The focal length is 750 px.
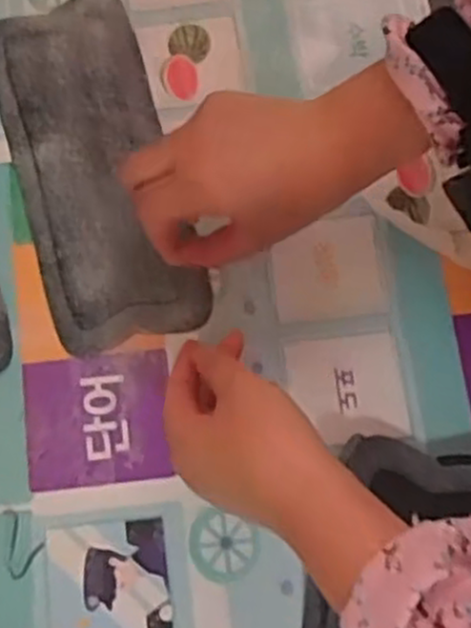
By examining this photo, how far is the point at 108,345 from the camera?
0.456 meters

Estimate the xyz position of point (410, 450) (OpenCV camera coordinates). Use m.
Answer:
(0.098, 0.073, 0.458)

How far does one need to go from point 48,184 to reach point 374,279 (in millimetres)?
208

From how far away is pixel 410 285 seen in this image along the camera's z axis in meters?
0.471

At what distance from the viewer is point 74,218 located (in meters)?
0.450

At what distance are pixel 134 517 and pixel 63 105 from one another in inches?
9.77

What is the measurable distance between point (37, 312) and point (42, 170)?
0.285 feet

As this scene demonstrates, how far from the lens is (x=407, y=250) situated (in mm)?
472

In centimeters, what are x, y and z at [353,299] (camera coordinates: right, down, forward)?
(7.0, -1.2, 46.8)

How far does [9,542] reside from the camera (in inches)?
17.58

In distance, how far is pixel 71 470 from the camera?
45.3 cm

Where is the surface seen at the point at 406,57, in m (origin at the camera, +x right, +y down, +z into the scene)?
(0.077, -0.116, 0.330)

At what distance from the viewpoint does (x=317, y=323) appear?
1.527 ft

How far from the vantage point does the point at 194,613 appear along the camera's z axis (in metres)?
0.453

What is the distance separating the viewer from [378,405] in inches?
18.33
